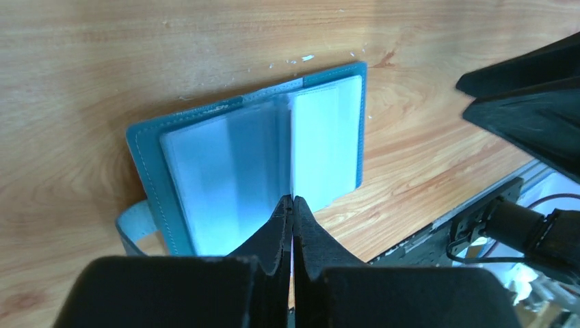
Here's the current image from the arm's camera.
The surface at (542,211) lies at a distance from the surface at (262,191) of about 70.6 centimetres.
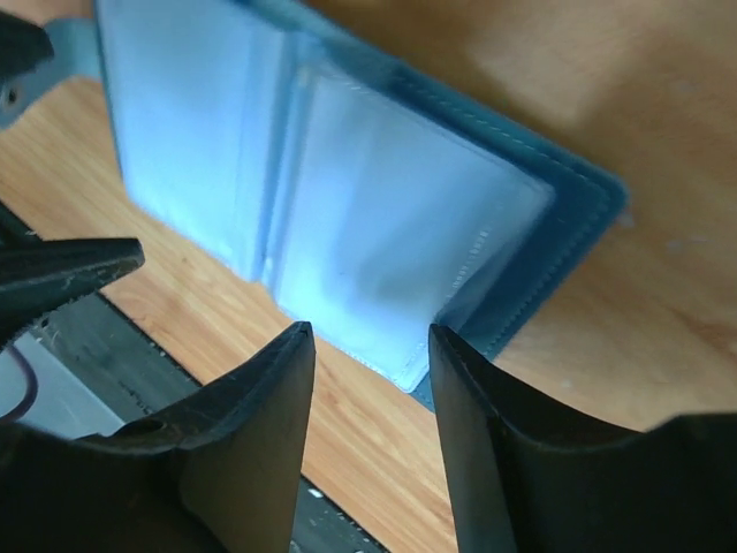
The surface at (189,196) lies at a distance from the surface at (515,309) of about 11.4 centimetres.
